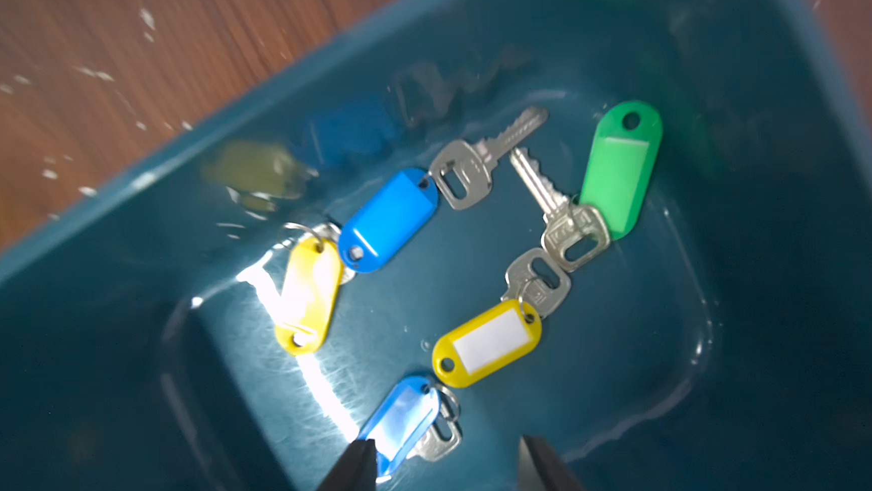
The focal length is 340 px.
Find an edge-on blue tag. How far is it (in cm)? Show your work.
Position in the image: (406, 414)
Edges: (378, 407), (419, 440)
Size in pixels = √((419 − 378)² + (440 − 407)²) = 53 px
Actual size ≈ 2.2 cm
Distance = focal length × actual size ÷ size in pixels = 340 × 2.2 ÷ 53 = 14.1 cm
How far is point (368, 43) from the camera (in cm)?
8.2
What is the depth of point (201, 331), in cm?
15.0
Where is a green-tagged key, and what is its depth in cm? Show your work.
Position in the image: (631, 127)
Edges: (589, 160), (649, 177)
Size in pixels = √((649 − 589)² + (177 − 160)²) = 62 px
Actual size ≈ 2.4 cm
Distance = focal length × actual size ÷ size in pixels = 340 × 2.4 ÷ 62 = 13.2 cm
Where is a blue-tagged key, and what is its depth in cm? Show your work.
Position in the image: (395, 212)
Edges: (345, 264), (430, 178)
Size in pixels = √((430 − 345)² + (264 − 178)²) = 121 px
Actual size ≈ 4.9 cm
Distance = focal length × actual size ÷ size in pixels = 340 × 4.9 ÷ 121 = 13.8 cm
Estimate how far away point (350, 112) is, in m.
0.102
